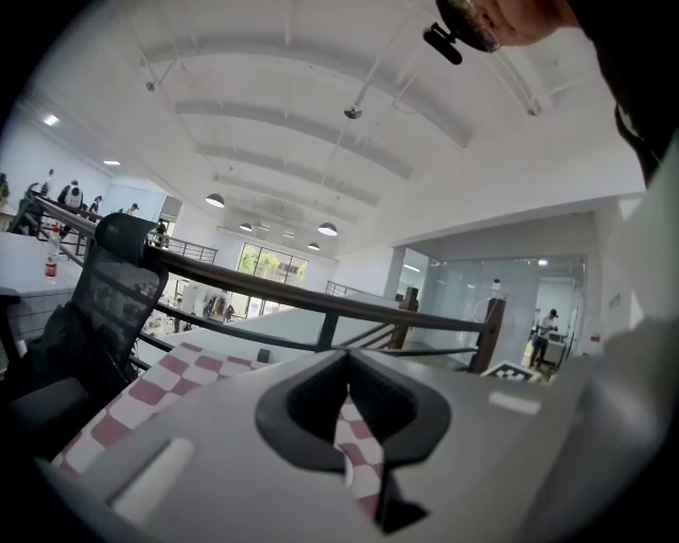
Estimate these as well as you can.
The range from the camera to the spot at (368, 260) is 14.5ft.
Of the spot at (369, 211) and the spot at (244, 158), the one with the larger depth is the spot at (369, 211).
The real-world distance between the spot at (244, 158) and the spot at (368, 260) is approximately 13.8ft.
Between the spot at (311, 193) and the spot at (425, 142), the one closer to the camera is the spot at (425, 142).
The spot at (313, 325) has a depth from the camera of 6.6ft.
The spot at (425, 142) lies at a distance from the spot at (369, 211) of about 8.4ft.
